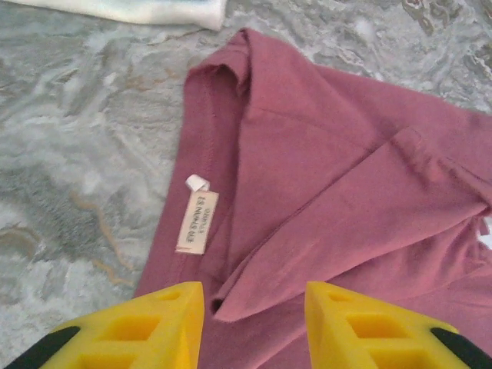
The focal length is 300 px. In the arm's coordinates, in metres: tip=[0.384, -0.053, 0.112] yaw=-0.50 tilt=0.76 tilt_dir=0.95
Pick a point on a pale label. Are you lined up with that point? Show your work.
Pale label: at (197, 223)
Going straight down, the gripper lands at: (238, 291)
Offset right in the image ≈ -0.025 m
Offset up in the image ≈ 0.040 m
Image right, in the arm's axes = (cos(yaw), sin(yaw)) = (cos(-0.50), sin(-0.50)) = (0.878, -0.479)
Image up, in the arm's axes = (-sin(yaw), cos(yaw)) = (0.479, 0.878)
Move = offset right * image right + offset up * image up = -0.025 * (0.878, -0.479) + 0.040 * (0.479, 0.878) = (-0.003, 0.047) m
Target = tip + move = (0.384, -0.053) + (-0.003, 0.047) = (0.381, -0.006) m
Distance to move = sqrt((-0.003)^2 + 0.047^2) = 0.047 m
Lined up (within 0.02 m)? 0.047 >= 0.02, so no
